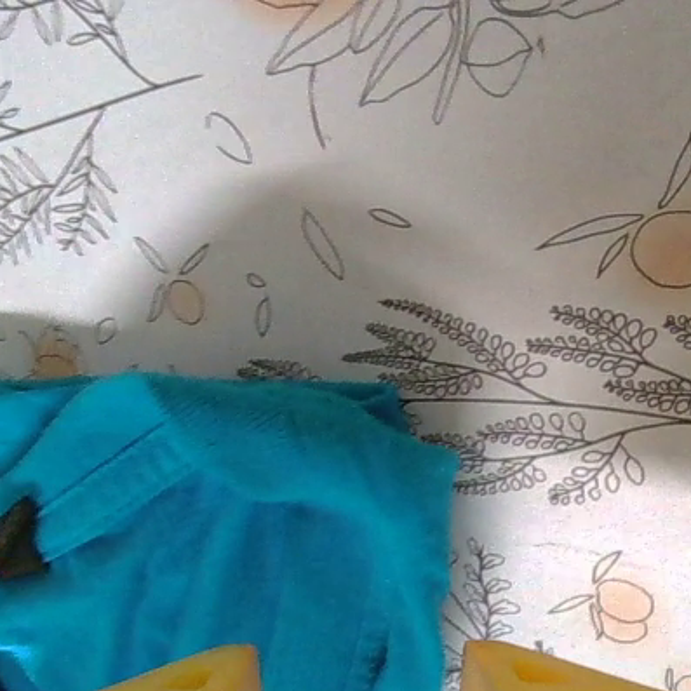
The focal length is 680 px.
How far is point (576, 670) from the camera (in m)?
0.08
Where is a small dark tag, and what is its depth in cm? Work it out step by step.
Position in the image: (11, 540)
Endpoints: (4, 513), (14, 579)
Size in the image = √((14 − 4)² + (579 − 513)²) = 67 px
Real size ≈ 1.5 cm
Distance from the camera = focal length × real size ÷ size in the image = 680 × 1.5 ÷ 67 = 15.2 cm
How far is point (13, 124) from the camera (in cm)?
13.9
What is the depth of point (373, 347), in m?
0.12
